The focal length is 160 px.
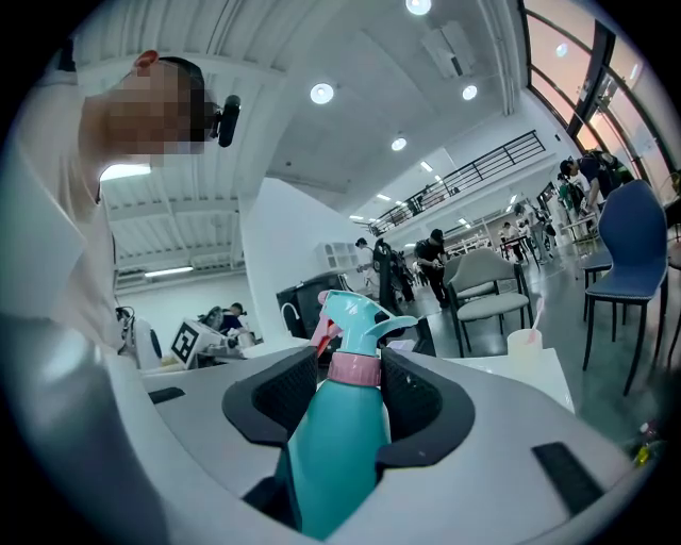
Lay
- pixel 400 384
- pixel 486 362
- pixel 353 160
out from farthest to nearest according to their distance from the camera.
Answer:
pixel 353 160, pixel 486 362, pixel 400 384

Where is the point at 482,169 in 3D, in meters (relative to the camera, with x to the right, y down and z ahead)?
(4.303, -3.224, 3.722)

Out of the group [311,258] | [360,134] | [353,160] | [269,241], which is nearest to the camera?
[269,241]

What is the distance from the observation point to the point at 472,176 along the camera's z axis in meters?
4.17

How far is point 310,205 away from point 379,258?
292.9cm

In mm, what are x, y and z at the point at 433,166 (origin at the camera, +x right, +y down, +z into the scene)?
(3623, -4396, 5630)

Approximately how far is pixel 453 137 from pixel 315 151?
4959mm

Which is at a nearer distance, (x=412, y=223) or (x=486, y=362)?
(x=486, y=362)

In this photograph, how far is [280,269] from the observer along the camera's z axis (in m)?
2.68

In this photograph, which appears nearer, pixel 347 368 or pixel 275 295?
pixel 347 368

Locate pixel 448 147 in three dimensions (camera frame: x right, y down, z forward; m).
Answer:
(3.818, -4.675, 4.614)

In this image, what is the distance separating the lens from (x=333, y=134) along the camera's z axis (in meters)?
4.22

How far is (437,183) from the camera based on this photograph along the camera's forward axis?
5070 mm

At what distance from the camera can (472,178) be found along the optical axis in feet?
13.59

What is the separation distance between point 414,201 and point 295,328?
6.50 m

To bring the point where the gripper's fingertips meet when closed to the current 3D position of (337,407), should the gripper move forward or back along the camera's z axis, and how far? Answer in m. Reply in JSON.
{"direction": "back", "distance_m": 0.031}

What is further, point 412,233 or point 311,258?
point 412,233

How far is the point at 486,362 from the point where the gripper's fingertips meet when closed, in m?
0.50

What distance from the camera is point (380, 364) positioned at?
0.10m

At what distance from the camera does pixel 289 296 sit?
2159 mm

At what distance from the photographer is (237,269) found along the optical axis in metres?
3.79

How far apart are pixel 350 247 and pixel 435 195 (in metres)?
4.34

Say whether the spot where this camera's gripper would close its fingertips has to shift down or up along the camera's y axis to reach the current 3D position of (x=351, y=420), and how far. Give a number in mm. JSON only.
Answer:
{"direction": "down", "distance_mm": 27}

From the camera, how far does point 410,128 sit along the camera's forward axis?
434.0cm

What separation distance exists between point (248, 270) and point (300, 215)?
6.684 ft

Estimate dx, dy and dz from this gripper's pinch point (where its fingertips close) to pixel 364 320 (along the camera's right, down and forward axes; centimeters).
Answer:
(1.8, -1.9, 0.0)

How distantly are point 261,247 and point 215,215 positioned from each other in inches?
54.80
